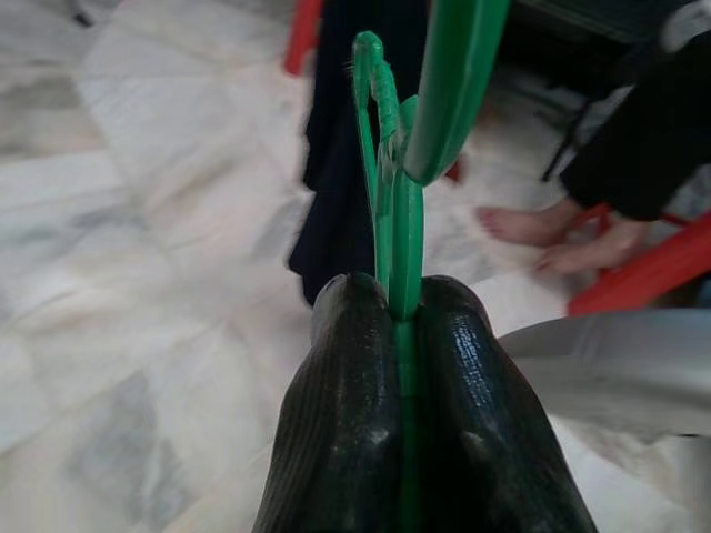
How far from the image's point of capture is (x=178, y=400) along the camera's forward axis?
0.78 meters

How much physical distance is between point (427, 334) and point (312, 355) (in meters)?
0.02

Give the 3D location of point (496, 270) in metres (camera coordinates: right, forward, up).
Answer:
(0.297, 1.051, -0.001)

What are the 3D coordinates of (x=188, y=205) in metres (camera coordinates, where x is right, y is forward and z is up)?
(-0.370, 0.944, 0.133)

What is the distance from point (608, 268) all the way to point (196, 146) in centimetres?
95.8

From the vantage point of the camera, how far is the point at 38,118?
96.8cm

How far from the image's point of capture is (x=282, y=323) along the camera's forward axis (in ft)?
2.87

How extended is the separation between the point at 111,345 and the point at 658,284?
3.504 ft

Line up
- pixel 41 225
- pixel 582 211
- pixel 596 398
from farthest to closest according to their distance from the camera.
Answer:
1. pixel 582 211
2. pixel 41 225
3. pixel 596 398

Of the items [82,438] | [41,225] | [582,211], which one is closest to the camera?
[82,438]

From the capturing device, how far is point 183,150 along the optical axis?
1004mm

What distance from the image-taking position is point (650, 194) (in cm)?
89.7

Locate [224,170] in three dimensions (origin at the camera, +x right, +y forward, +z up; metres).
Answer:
(-0.311, 1.001, 0.219)

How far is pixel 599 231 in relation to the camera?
1.04 meters

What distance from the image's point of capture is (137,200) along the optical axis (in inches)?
36.53

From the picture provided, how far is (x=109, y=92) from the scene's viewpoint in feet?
3.41

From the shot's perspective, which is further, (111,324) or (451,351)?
(111,324)

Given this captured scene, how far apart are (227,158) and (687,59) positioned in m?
0.91

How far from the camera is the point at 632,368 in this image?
323 mm

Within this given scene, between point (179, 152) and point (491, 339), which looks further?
point (179, 152)

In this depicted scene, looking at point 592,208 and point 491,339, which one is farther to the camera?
point 592,208

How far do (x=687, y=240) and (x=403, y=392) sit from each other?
1015 mm
